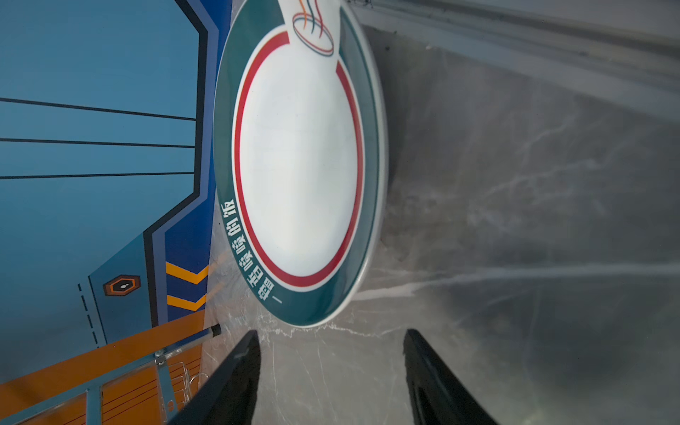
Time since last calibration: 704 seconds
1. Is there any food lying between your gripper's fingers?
No, there is no food between my gripper's fingers.
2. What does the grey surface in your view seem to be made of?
It seems to be made of marble or a marble-look material.
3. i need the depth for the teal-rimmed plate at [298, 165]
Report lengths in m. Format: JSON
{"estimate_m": 0.170}
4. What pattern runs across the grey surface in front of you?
Pale, marble-like veins
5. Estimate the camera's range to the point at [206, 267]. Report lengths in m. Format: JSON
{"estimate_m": 0.453}
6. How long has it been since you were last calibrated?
It has been 704 seconds since my last calibration.
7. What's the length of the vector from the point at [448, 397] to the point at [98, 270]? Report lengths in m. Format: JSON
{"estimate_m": 0.454}
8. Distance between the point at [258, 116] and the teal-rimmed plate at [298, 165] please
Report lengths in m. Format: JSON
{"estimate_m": 0.059}
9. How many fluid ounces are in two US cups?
16 fluid ounces
